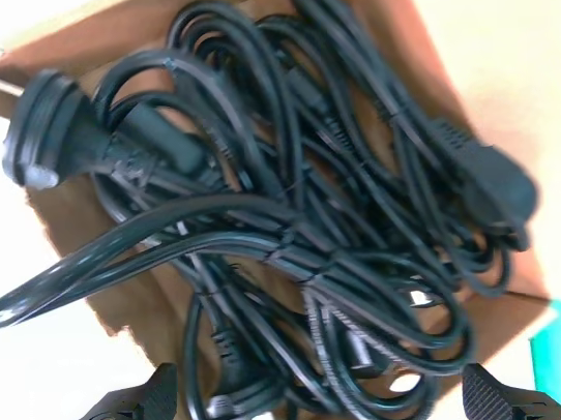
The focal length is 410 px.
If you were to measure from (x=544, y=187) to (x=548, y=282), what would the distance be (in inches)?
2.17

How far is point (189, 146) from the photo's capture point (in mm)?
165

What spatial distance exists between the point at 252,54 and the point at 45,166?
106 millimetres

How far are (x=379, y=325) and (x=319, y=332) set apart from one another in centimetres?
2.8

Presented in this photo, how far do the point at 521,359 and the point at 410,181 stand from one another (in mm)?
165

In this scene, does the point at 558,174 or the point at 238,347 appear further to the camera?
the point at 558,174

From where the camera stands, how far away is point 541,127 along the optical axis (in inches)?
8.40

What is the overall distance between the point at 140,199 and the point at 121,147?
0.021 meters

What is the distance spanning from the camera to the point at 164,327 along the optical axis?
0.218m

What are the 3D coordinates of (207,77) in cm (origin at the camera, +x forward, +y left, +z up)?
(16.9, 3.0, 5.5)

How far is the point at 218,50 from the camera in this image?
20.9cm

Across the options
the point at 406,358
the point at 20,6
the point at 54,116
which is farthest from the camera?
the point at 20,6

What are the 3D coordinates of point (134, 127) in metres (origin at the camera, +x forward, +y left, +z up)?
(0.163, 0.058, 0.033)

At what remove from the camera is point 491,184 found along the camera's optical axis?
7.68 inches

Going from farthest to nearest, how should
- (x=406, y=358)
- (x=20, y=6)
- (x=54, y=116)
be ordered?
1. (x=20, y=6)
2. (x=406, y=358)
3. (x=54, y=116)

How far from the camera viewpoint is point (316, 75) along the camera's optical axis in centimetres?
22.4

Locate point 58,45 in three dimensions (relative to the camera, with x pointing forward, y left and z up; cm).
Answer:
(18.3, 9.9, 7.3)

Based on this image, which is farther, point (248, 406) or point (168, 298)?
point (168, 298)

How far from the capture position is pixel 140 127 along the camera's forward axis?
0.163 m

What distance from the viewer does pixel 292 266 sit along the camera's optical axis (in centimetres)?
16.8

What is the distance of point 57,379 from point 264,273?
0.130 meters

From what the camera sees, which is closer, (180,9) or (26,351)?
(180,9)

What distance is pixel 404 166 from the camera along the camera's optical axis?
21.4 cm
